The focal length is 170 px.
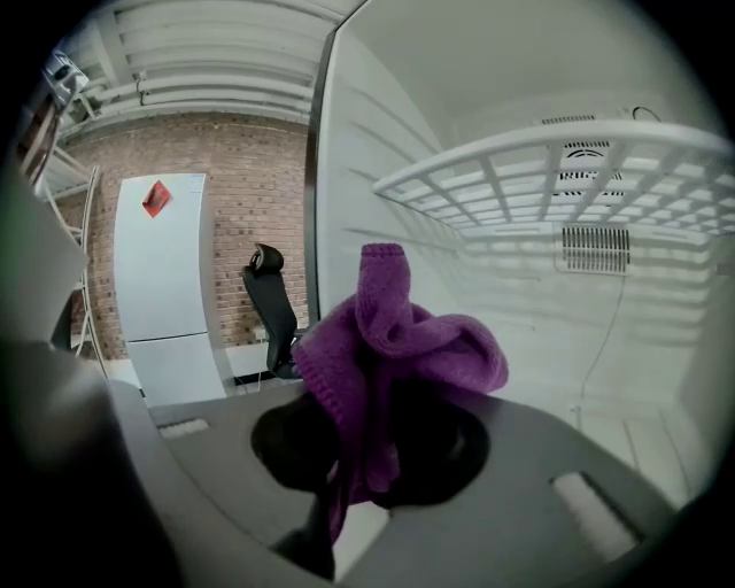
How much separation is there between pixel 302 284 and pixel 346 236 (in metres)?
1.415

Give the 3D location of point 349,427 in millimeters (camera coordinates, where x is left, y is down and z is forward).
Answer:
(11, 65, 68)

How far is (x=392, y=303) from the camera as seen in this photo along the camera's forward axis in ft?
0.263

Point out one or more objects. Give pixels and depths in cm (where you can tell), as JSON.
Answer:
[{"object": "purple cloth", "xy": [402, 343], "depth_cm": 7.9}, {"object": "white wire shelf", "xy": [552, 160]}]

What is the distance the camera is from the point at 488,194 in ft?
0.323

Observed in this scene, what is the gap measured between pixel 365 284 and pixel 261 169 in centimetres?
161.5

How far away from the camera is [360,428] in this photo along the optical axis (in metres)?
0.071

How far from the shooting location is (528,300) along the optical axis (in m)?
0.163

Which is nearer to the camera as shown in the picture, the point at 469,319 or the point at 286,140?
the point at 469,319

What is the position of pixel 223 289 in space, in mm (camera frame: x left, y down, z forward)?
(1085, 2, 1024)

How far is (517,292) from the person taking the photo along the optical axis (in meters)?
0.172

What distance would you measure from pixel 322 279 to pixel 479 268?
7.90 inches

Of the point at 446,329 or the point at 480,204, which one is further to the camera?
the point at 480,204

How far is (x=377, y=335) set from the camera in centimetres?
7.9

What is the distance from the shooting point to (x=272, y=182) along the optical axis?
112.8 cm

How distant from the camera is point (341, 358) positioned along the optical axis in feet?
0.264

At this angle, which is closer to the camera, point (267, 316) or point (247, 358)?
point (267, 316)

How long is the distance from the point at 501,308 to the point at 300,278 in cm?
141.5
